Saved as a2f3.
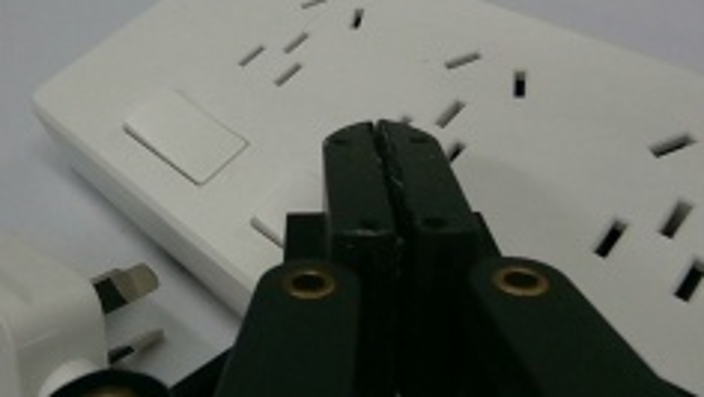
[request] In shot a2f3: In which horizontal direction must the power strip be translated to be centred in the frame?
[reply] left
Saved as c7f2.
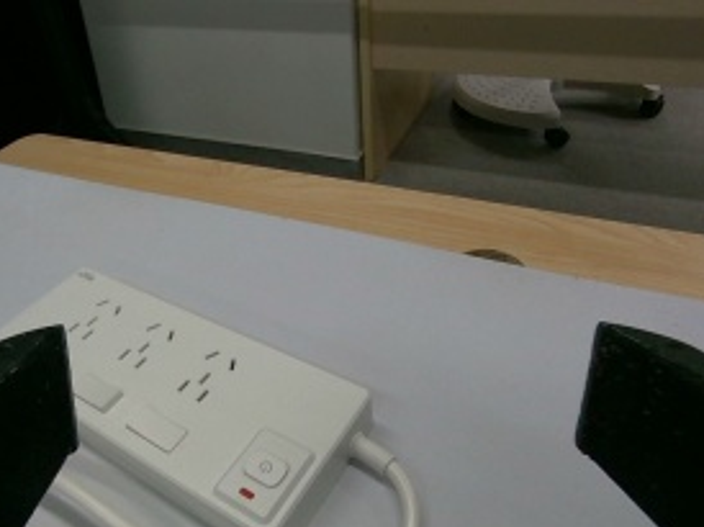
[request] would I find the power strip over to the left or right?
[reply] left
